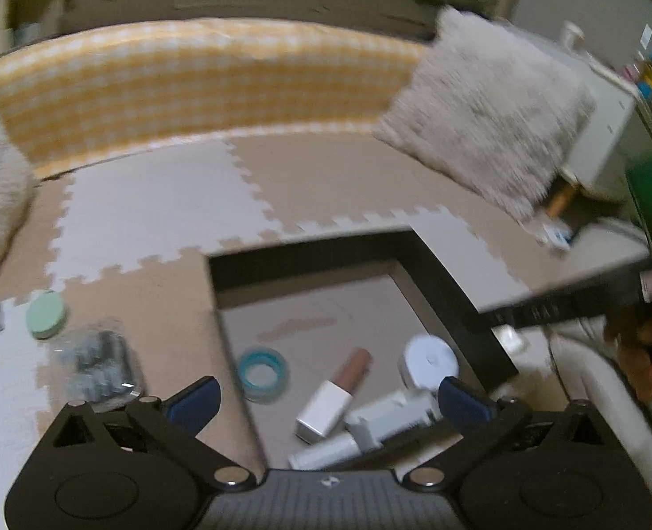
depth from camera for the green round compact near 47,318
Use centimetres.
~23.1 centimetres
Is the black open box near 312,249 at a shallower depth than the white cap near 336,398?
No
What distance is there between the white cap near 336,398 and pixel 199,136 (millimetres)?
~519 millimetres
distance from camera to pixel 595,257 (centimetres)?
~34.4 centimetres
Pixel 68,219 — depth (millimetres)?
~349 millimetres
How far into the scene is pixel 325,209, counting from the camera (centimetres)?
~44.0 centimetres
